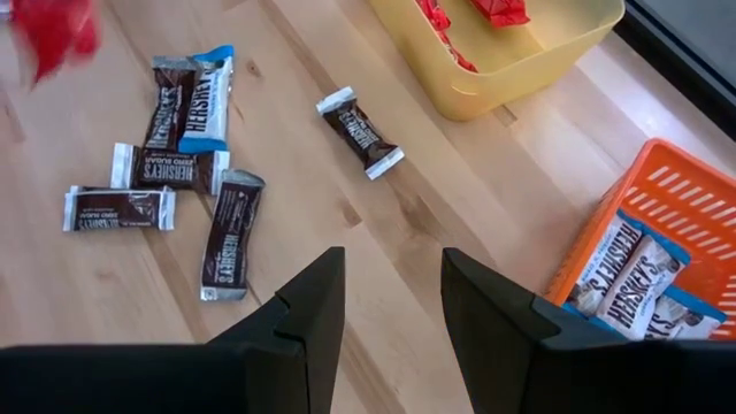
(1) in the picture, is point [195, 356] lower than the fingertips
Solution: Yes.
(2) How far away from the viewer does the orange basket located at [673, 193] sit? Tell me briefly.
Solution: Roughly 23.2 cm from the viewpoint.
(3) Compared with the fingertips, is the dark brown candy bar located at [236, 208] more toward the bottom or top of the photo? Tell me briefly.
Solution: The dark brown candy bar located at [236, 208] is closer to the top edge than the fingertips.
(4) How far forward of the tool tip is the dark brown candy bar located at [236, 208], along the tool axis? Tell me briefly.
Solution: Roughly 13.8 cm.
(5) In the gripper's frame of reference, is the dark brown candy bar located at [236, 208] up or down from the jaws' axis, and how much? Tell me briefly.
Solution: Shift 3.5 cm down.
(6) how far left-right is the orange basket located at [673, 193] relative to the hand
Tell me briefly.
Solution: My estimate is 18.2 cm right.
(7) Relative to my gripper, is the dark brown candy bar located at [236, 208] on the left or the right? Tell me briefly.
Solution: Looks like left.
